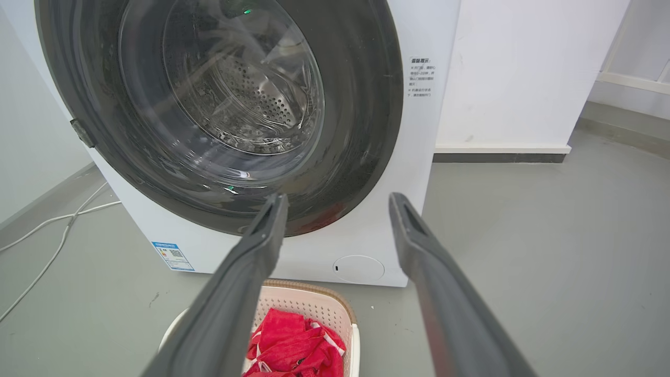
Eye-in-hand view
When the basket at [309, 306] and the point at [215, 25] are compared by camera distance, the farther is the basket at [309, 306].
